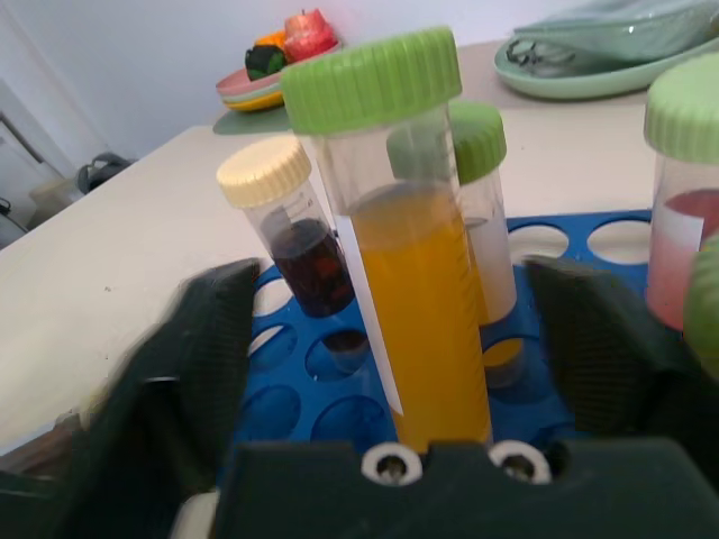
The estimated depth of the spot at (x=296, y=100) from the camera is 3 in.
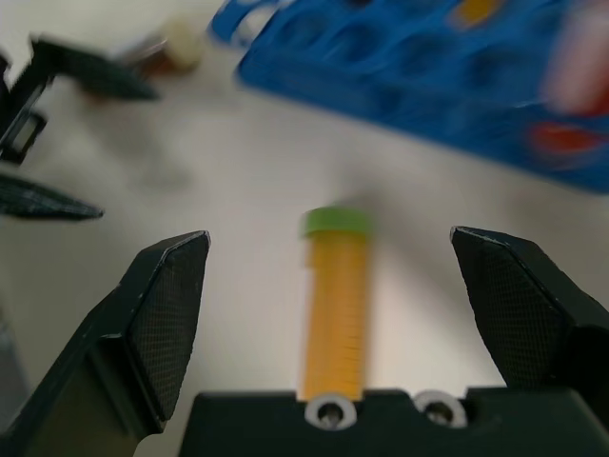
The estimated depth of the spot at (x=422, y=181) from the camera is 8 in.
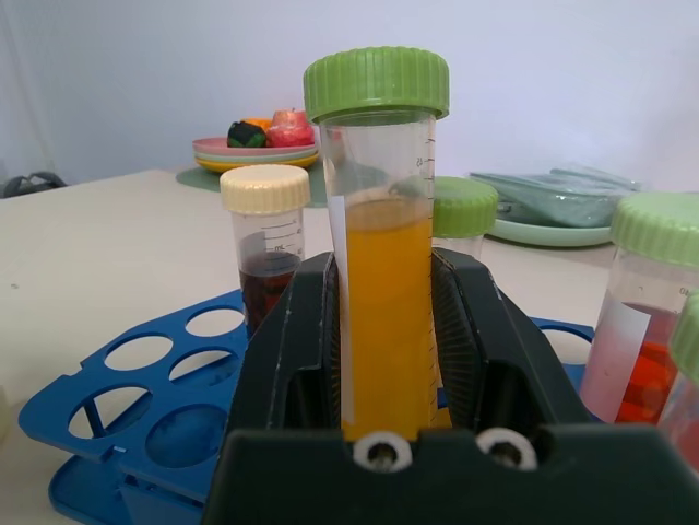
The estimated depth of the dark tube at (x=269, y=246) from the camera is 7 in.
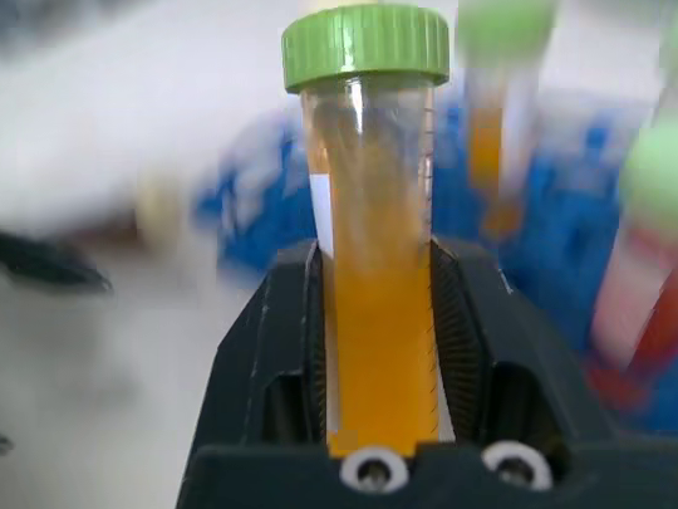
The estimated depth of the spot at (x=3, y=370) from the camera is 10 in.
